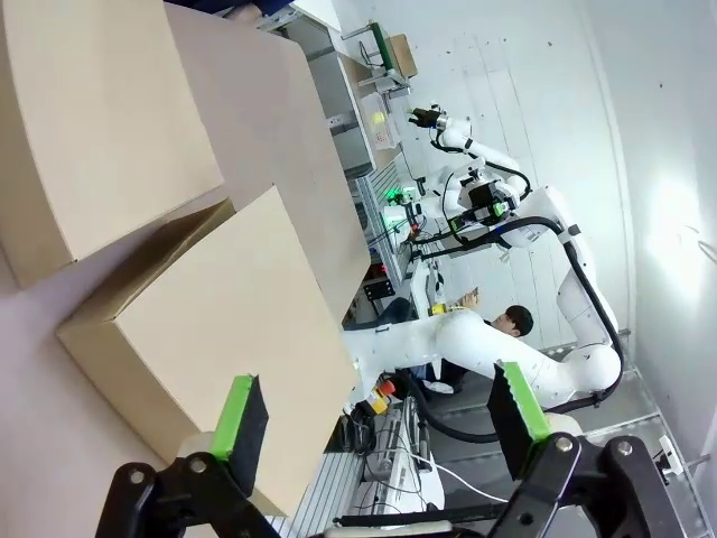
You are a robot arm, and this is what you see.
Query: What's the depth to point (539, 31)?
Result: 264.4cm
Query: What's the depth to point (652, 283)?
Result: 286.4cm
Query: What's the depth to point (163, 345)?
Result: 24.3cm
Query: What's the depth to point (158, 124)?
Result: 26.9cm
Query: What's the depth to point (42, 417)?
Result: 21.0cm
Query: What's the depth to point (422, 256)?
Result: 242.0cm
